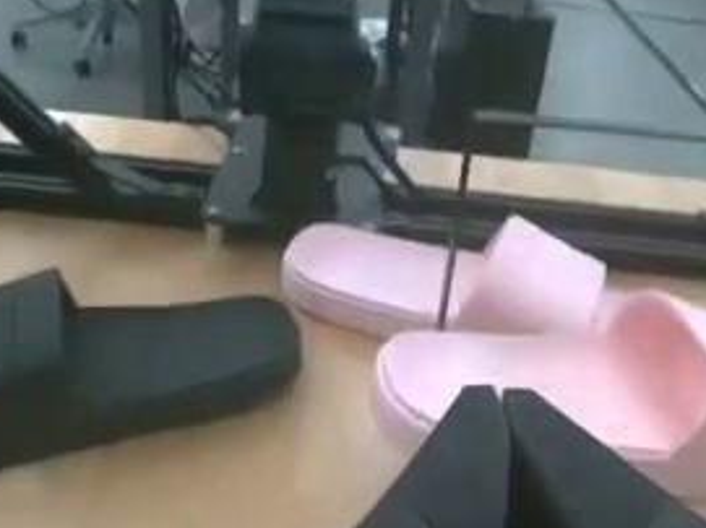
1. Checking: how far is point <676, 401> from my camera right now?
35.7 cm
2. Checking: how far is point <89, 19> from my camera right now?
331.7 cm
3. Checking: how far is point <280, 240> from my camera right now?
61.1 cm
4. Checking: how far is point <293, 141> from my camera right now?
60.4 cm
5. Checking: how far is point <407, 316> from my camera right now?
51.5 cm
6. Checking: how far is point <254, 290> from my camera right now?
56.1 cm
